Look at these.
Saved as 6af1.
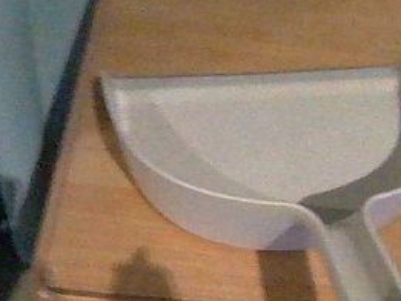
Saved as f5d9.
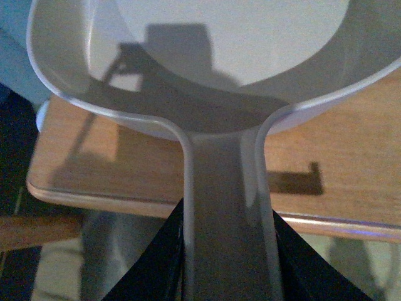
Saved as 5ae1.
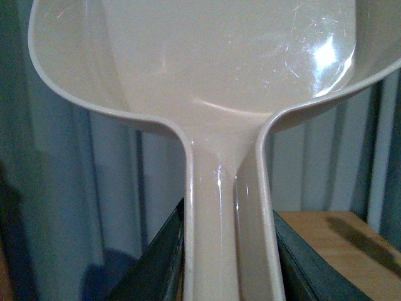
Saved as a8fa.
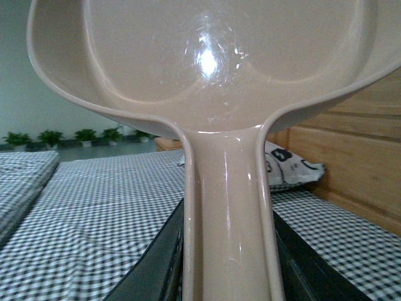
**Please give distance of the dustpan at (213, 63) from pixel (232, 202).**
~4.3 inches

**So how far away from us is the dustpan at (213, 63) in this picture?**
~6.5 inches

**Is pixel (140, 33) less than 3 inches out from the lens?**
No

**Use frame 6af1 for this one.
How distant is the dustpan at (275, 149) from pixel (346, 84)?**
~3.4 inches

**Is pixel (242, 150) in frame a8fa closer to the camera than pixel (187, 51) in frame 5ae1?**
Yes

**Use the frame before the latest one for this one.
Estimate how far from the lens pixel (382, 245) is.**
~23.9 inches

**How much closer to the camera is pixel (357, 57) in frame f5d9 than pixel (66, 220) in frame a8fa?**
24.3 inches

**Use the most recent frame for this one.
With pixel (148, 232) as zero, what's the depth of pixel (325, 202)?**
~5.7 inches

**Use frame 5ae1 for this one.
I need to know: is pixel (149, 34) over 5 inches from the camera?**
Yes

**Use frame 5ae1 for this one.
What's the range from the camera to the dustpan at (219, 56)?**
~6.8 inches

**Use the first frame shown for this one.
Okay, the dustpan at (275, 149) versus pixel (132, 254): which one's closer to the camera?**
Pixel (132, 254)

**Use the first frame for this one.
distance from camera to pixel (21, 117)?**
~25.8 inches

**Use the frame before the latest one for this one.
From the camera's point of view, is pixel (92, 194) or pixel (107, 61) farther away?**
Pixel (92, 194)

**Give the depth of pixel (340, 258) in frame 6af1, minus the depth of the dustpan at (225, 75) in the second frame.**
5.5 inches

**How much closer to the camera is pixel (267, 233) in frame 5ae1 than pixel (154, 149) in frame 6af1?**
13.1 inches

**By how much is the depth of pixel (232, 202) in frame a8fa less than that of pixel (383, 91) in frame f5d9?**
3.8 inches

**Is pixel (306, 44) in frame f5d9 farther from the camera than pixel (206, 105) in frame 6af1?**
No

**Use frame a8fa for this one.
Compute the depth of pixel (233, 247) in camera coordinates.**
~3.1 inches

